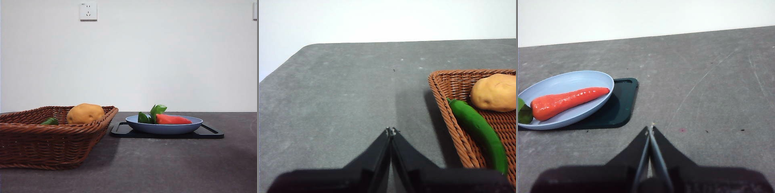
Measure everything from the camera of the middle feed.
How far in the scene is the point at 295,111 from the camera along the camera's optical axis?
36.0 cm

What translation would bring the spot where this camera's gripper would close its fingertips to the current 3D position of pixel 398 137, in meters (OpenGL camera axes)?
(0.004, 0.004, 0.010)

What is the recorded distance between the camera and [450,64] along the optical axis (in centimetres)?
54.6

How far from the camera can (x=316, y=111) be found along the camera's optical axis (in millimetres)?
357

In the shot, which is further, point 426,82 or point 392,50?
point 392,50

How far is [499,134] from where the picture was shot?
0.280 m

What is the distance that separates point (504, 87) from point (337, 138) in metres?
0.281

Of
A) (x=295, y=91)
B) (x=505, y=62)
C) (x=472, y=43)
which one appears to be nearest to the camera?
(x=295, y=91)

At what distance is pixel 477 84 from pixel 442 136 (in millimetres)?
110

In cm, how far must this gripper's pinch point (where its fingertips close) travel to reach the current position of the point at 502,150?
17.3

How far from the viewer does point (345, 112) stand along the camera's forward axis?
353mm

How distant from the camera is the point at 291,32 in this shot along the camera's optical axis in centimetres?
72.1

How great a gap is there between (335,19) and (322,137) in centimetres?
55.3

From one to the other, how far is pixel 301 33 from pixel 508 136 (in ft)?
2.491

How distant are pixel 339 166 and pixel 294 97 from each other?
224 mm

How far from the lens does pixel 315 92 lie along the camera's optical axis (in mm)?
420

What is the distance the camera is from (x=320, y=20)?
70.3 cm

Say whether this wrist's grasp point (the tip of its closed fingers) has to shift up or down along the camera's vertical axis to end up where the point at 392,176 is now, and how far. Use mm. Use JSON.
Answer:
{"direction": "down", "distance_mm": 74}

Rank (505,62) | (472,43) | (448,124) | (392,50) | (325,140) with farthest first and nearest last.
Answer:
1. (472,43)
2. (392,50)
3. (505,62)
4. (325,140)
5. (448,124)

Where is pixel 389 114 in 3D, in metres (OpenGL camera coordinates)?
(-0.002, -0.034, -0.348)

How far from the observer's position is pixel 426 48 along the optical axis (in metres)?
0.674

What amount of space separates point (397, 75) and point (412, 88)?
76 millimetres

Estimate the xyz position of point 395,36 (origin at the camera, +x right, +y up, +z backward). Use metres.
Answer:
(0.020, 0.246, -0.748)

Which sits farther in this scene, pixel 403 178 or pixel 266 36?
pixel 266 36

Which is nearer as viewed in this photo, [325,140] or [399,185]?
[399,185]

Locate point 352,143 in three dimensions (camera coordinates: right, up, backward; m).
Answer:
(-0.059, -0.073, -0.287)

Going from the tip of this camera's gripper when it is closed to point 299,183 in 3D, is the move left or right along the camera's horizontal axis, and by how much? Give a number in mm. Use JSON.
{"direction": "left", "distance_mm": 27}
